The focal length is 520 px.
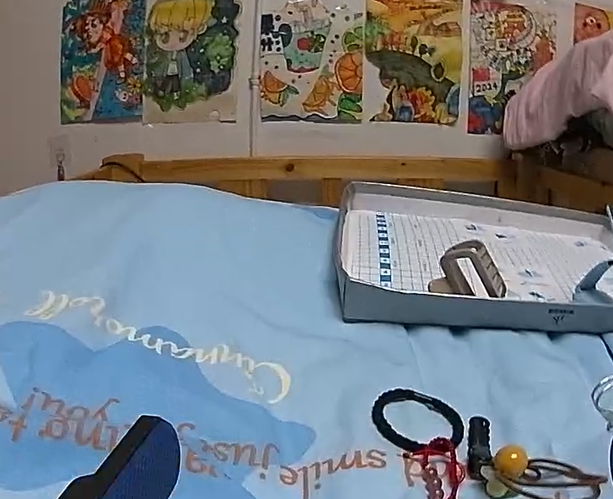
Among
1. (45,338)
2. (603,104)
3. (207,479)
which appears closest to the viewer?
(207,479)

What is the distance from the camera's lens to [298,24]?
1239 mm

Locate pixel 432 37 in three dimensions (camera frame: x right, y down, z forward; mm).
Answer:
(310, -556, 1250)

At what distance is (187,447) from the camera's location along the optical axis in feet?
0.808

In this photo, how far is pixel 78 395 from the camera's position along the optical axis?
0.869 ft

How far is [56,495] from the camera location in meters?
0.193

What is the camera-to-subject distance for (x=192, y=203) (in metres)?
0.511

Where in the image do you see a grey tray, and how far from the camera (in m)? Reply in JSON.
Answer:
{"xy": [514, 311], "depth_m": 0.396}

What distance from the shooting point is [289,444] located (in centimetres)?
29.1

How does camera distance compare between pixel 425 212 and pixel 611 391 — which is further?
pixel 425 212

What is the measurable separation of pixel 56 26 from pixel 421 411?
1388 mm

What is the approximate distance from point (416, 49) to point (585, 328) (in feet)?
3.420

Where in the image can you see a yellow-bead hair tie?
(510,459)

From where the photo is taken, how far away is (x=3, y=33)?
47.82 inches

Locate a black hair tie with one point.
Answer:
[413,417]

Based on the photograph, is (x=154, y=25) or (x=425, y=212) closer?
(x=425, y=212)

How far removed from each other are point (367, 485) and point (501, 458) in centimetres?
7.2

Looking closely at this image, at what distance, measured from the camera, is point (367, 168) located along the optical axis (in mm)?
1298

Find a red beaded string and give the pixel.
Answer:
[447, 480]

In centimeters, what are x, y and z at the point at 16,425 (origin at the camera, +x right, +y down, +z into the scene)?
(-14.6, 8.2, 21.7)

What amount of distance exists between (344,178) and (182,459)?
3.630 ft
